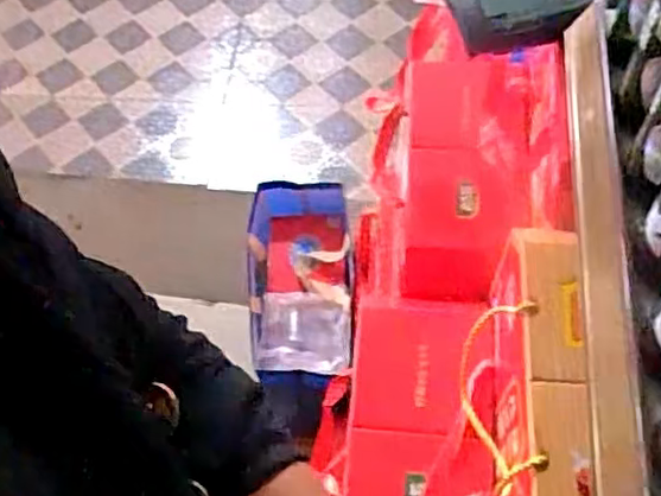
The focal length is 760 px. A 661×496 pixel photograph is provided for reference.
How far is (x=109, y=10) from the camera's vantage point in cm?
237.2

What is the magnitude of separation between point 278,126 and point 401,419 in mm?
1316

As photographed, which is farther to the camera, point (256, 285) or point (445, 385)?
point (256, 285)

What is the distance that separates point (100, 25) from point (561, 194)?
6.465ft

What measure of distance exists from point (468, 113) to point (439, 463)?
0.453 metres

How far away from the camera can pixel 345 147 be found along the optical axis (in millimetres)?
1853

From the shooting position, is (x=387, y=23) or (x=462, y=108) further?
(x=387, y=23)

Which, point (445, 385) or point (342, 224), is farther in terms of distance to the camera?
point (342, 224)

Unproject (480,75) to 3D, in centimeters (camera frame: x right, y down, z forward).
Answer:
(18.9, -21.9, 98.6)

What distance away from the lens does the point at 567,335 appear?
63.0cm

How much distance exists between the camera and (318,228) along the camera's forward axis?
4.480 feet

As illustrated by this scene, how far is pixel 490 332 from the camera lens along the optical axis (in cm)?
75.7

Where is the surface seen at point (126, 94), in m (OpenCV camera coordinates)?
(-0.548, -0.411, 2.037)

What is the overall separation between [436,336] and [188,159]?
127.4cm

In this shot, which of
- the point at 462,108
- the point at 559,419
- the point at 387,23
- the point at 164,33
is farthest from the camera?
the point at 164,33

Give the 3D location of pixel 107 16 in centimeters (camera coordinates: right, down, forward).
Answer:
(-69.1, -71.7, 235.8)

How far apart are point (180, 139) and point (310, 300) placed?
0.817 metres

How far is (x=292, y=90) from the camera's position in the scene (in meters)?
2.020

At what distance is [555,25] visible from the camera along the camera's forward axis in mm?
744

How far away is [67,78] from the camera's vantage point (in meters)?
2.104

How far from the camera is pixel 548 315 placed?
64.7cm

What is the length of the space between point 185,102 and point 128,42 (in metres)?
0.364

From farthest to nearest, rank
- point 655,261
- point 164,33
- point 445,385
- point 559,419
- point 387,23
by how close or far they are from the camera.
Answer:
point 164,33 → point 387,23 → point 445,385 → point 559,419 → point 655,261
